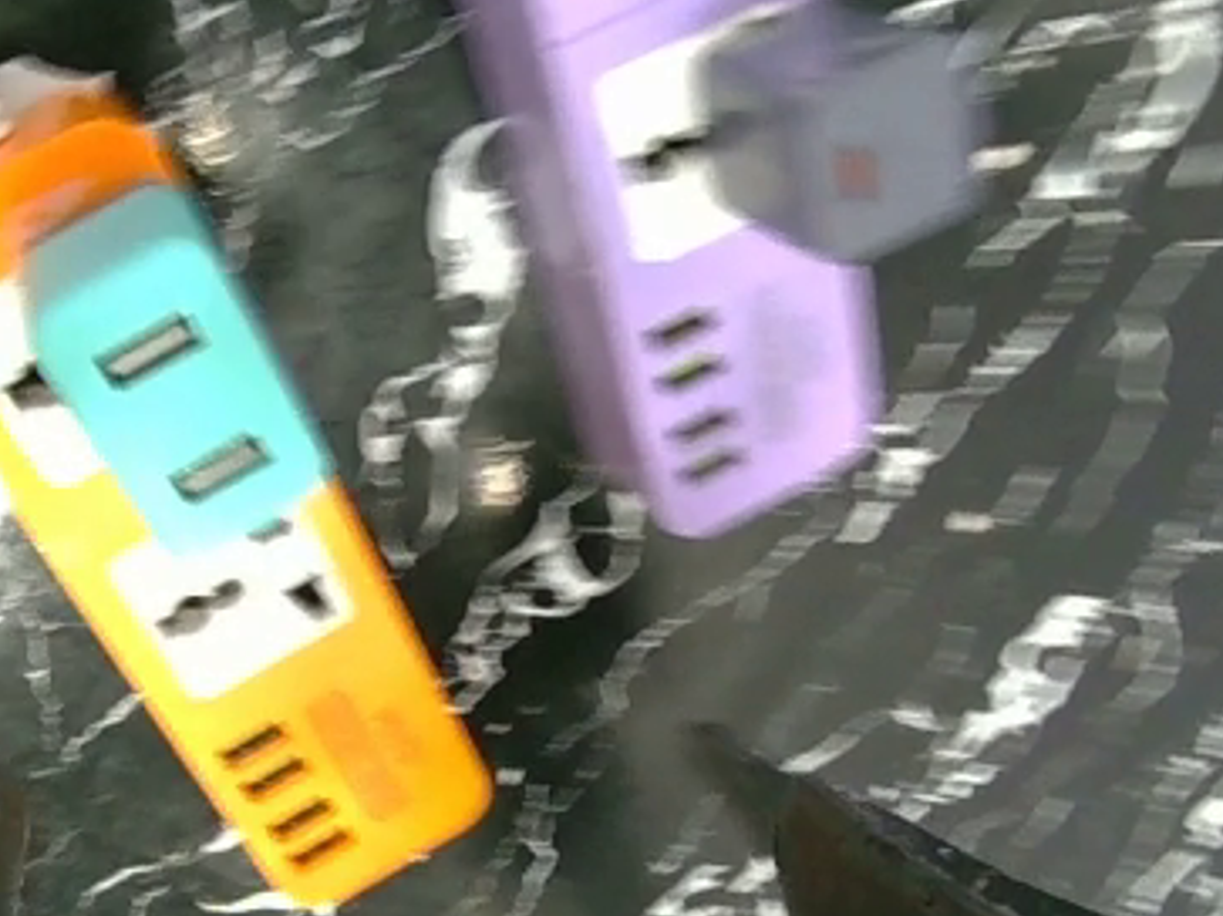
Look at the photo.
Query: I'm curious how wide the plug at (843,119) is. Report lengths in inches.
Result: 1.6
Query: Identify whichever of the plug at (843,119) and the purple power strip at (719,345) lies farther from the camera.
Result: purple power strip
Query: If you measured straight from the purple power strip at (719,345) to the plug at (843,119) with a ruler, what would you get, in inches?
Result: 2.3
